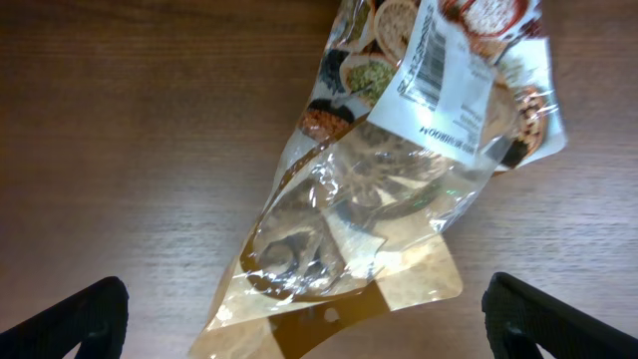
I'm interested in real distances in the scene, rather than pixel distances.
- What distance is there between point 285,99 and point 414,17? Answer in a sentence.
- The direct distance between point 285,99 and point 414,17 works out to 93 millimetres.
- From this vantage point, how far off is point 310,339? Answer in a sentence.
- Seen from the camera, point 310,339 lies at a depth of 182 millimetres.
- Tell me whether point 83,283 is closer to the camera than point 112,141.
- no
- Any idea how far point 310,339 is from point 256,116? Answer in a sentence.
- Between point 310,339 and point 256,116, the distance is 128 millimetres.
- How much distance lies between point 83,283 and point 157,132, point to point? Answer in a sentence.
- The distance of point 83,283 from point 157,132 is about 141 millimetres.
